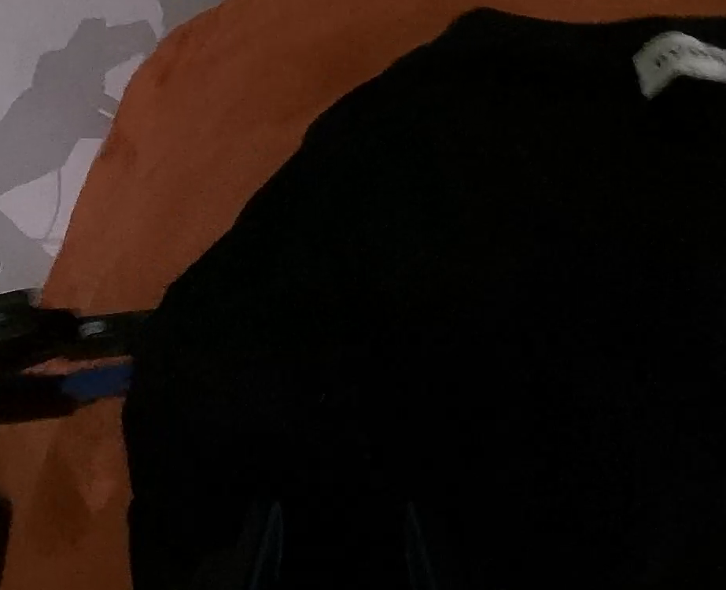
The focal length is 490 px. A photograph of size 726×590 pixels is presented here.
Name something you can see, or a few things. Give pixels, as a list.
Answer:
- black long-sleeved sweatshirt (543, 325)

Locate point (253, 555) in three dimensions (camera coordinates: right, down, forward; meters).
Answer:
(-0.023, 0.054, 0.090)

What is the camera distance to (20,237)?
600mm

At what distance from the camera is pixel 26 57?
1.808 feet

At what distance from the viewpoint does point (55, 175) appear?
622 millimetres

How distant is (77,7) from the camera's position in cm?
58.2

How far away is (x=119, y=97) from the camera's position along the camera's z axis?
2.185 ft

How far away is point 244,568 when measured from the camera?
0.09 meters

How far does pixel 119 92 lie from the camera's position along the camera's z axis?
664mm

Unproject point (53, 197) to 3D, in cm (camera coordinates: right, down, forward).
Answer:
(-46.6, -17.1, 62.6)

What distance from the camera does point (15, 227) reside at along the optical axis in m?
0.59
